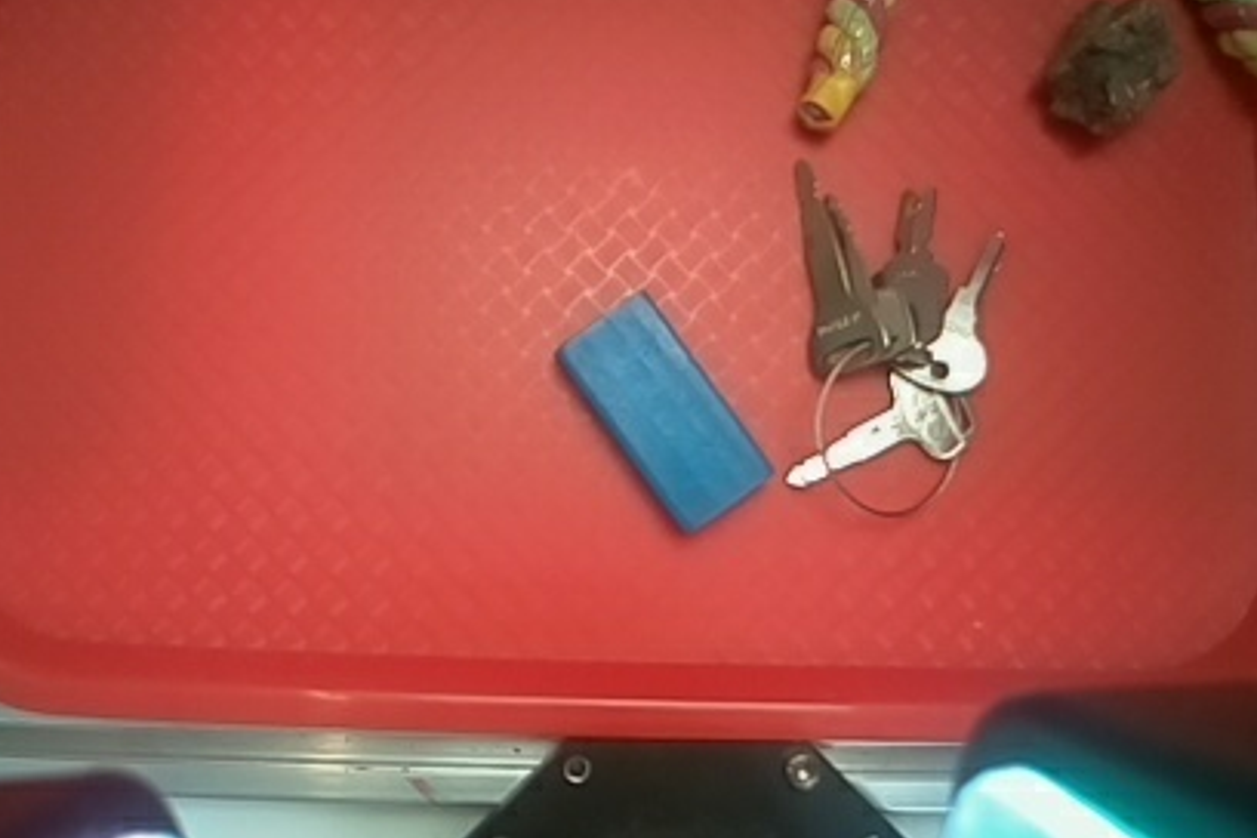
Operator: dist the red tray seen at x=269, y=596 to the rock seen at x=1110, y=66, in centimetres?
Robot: Roughly 27.8 cm.
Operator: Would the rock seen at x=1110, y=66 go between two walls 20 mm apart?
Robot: No.
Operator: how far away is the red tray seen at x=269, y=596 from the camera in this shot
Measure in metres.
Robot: Roughly 0.287 m.
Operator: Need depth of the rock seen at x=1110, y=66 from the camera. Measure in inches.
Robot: Roughly 10.8 in.
